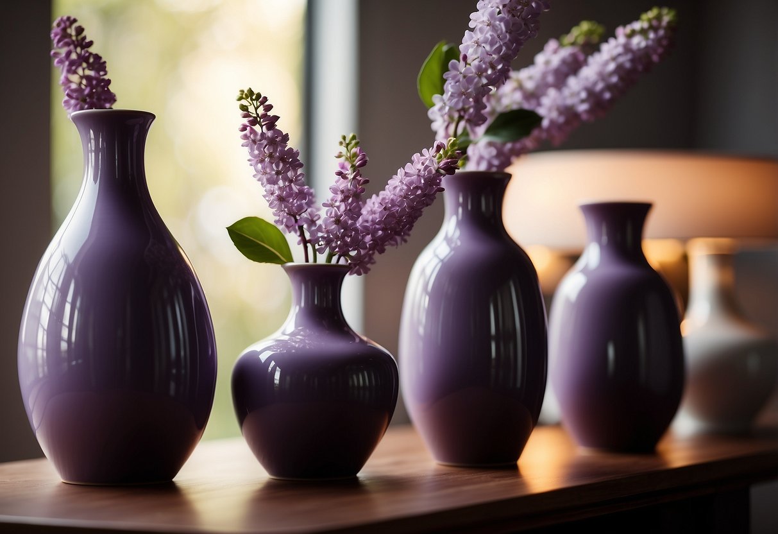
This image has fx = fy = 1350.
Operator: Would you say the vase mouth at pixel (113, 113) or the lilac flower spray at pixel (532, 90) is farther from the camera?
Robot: The lilac flower spray.
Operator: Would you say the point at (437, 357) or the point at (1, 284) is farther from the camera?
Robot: The point at (1, 284).
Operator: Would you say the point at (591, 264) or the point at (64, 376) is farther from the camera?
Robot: The point at (591, 264).
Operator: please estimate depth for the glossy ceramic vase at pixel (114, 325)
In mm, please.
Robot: 930mm.
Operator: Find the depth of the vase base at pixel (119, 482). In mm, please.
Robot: 955mm.
